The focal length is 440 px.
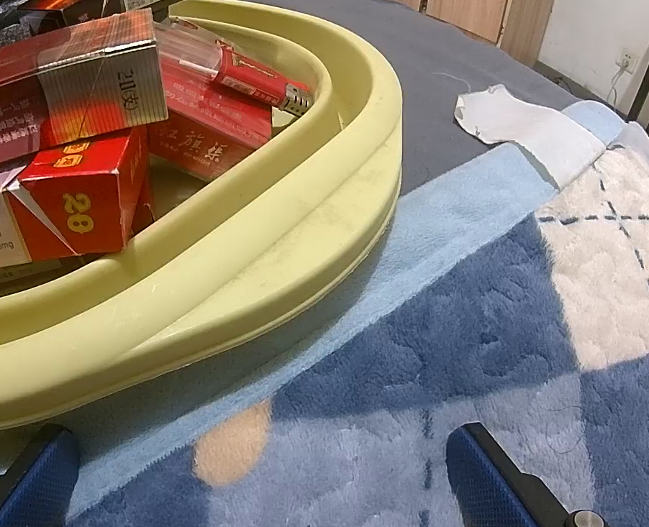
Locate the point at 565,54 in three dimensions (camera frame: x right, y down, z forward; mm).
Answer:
(1060, -892, 1588)

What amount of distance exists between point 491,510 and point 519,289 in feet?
0.254

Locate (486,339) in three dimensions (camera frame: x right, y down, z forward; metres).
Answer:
(0.049, 0.022, 0.129)

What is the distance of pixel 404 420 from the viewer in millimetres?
110

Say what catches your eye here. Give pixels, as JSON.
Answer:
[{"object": "blue-and-white checked fleece blanket", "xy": [583, 328]}, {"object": "crumpled white cloth", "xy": [525, 127]}, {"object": "red lighter", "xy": [259, 84]}]

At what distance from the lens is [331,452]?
0.102m

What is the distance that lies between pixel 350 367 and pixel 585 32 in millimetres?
2011

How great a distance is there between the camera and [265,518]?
0.089 m

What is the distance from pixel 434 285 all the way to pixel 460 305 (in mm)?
10

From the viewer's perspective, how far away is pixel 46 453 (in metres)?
0.078

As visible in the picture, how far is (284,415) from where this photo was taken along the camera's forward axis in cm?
10.7

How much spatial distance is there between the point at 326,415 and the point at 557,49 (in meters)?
2.059

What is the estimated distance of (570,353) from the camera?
12.9 cm

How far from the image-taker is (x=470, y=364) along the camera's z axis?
0.123 m

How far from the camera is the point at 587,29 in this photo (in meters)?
1.459

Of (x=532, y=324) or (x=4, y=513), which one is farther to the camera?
(x=532, y=324)

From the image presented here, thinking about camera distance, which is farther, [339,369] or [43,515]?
[339,369]

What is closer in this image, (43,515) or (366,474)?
(43,515)
